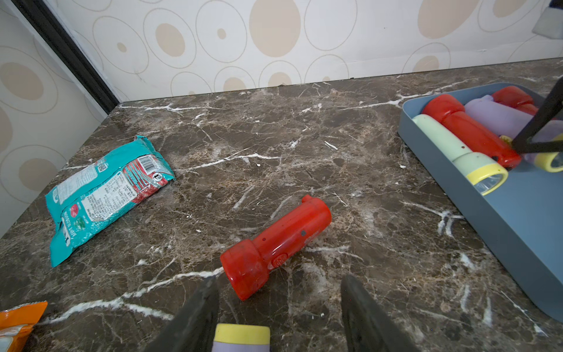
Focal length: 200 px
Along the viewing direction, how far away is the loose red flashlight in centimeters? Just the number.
19.2
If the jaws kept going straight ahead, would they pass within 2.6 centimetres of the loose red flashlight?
no
